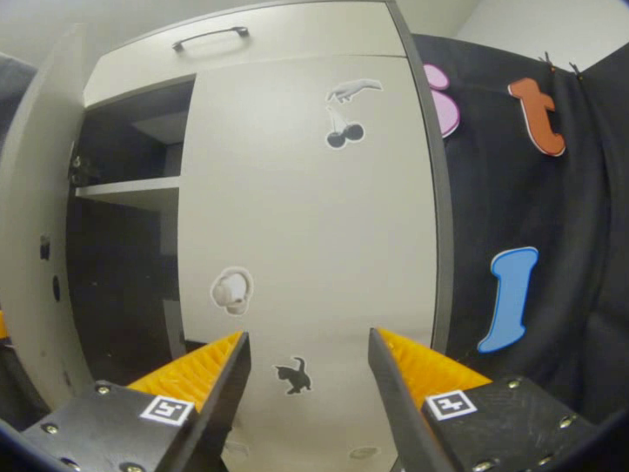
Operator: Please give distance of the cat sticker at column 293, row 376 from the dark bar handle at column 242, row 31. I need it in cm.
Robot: roughly 46.3cm
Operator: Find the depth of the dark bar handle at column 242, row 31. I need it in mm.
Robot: Around 261mm.
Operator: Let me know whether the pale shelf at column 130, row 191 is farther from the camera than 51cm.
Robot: no
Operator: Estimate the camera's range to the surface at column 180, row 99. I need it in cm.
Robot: That's 32.3cm.
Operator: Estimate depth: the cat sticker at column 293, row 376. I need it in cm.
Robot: That's 24.1cm.
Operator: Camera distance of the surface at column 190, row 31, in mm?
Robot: I'd estimate 278mm.
